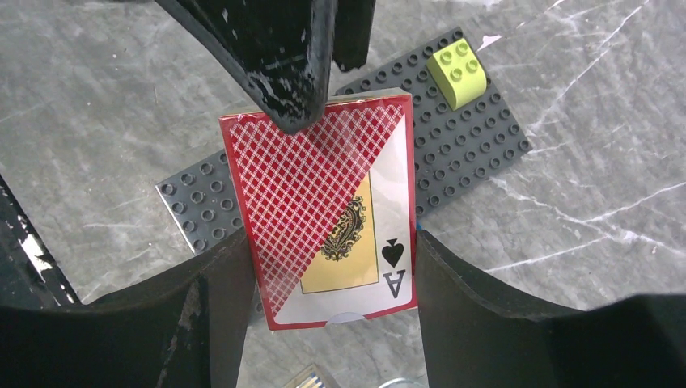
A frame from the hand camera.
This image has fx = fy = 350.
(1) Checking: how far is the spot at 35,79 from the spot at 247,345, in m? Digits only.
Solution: 0.271
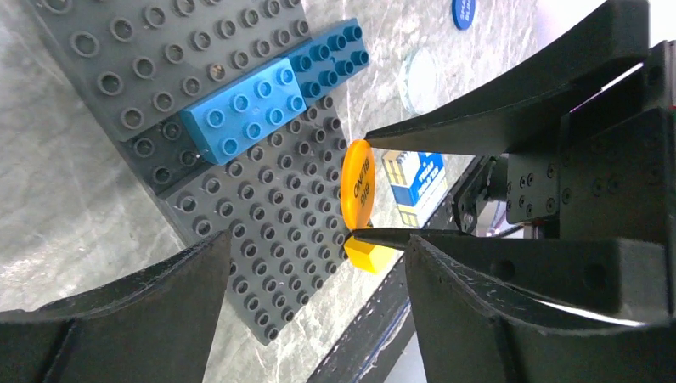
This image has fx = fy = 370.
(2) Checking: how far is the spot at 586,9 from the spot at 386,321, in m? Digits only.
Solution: 0.564
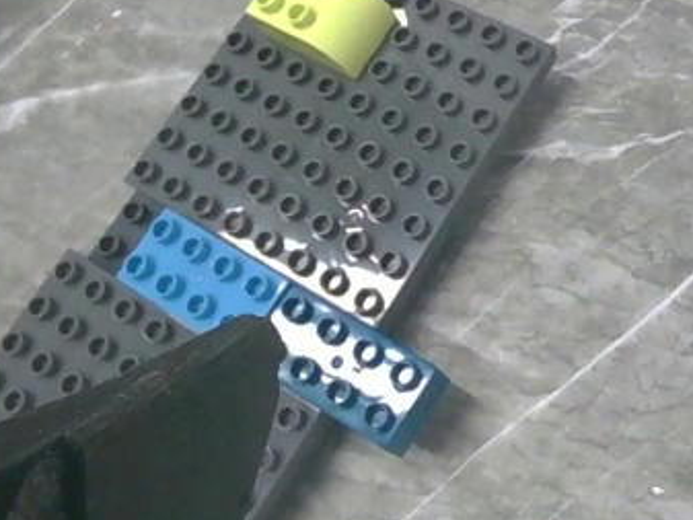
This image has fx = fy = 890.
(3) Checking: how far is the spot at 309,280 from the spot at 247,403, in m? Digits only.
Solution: 0.197
